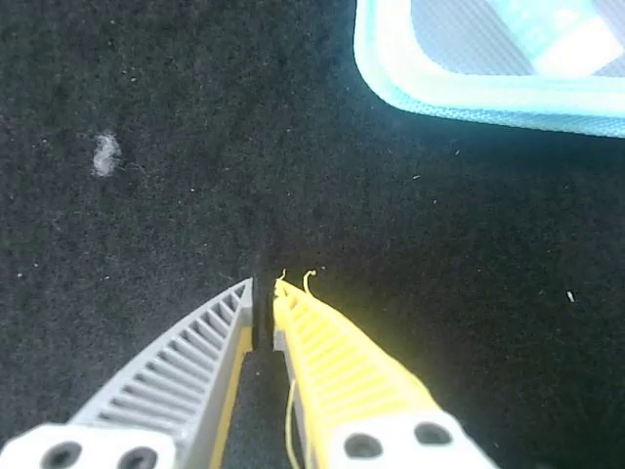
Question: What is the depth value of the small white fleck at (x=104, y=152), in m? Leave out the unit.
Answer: 0.186

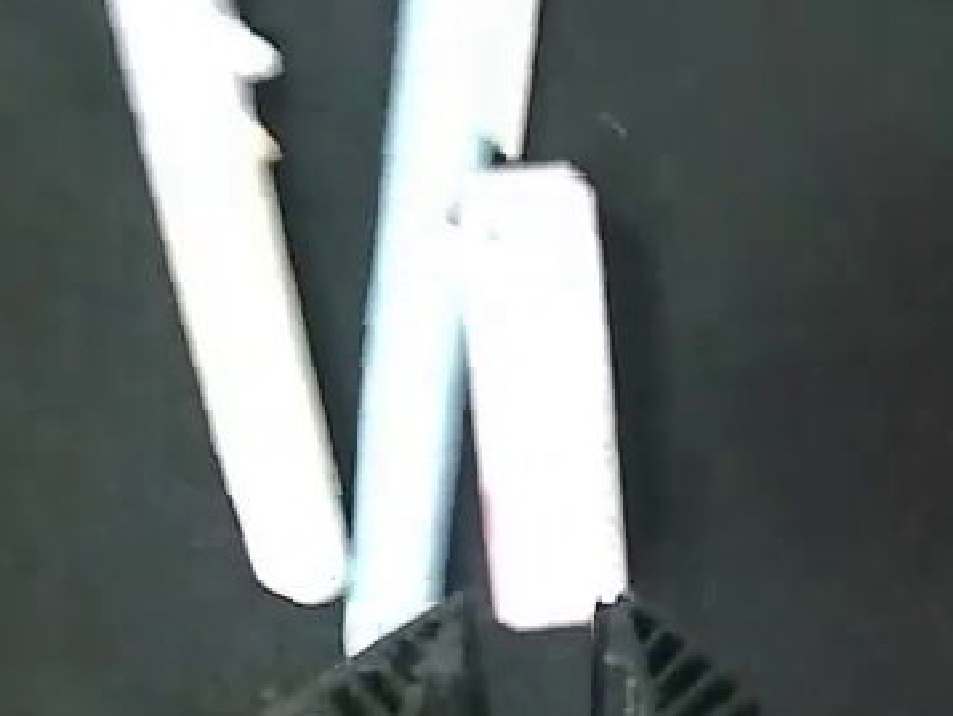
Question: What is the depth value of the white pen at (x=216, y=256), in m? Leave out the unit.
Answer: 0.165

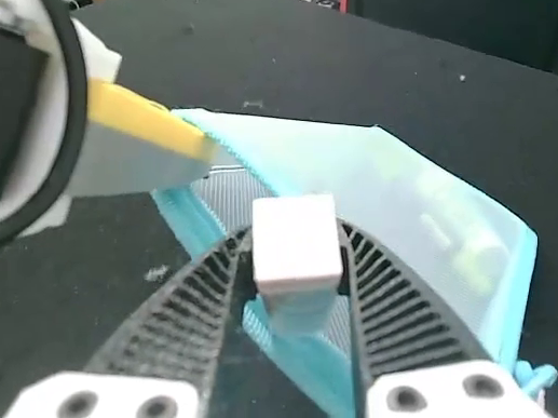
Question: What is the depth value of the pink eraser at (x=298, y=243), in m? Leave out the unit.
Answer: 0.116

